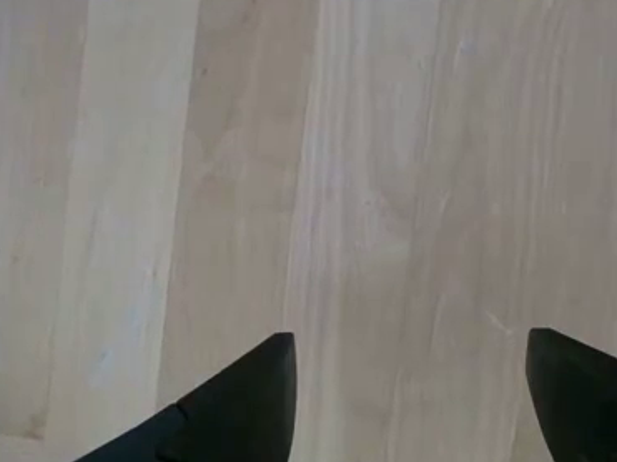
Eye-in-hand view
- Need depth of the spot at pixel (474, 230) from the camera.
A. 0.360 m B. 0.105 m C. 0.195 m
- C
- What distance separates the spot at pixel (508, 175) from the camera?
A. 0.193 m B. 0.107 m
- A
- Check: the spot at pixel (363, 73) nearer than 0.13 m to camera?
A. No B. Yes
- A
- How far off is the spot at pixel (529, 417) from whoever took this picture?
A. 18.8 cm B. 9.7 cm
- A
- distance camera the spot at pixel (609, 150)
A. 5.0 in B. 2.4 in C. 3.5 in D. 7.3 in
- D
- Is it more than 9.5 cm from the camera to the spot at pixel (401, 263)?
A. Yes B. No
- A
